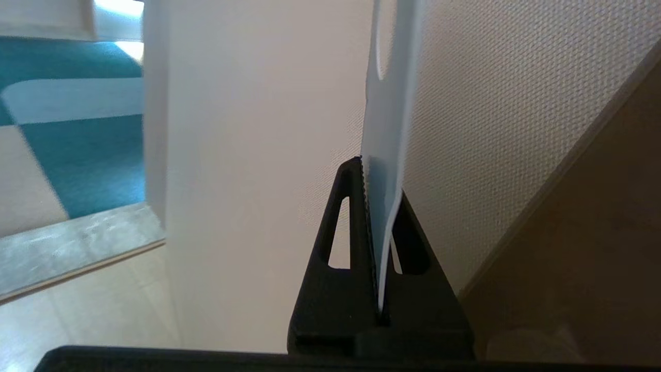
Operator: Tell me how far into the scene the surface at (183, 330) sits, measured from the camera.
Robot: 950 millimeters.
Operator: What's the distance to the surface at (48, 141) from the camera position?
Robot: 1443 millimeters.
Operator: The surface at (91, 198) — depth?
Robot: 1266 millimeters.
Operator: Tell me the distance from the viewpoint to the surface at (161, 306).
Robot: 1014 millimeters.
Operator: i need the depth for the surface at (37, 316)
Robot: 897 millimeters.
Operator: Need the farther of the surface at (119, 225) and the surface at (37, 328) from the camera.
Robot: The surface at (119, 225).
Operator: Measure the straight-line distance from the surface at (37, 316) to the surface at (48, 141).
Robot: 889 millimeters.
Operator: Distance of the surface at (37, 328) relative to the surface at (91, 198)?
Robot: 529 millimeters.
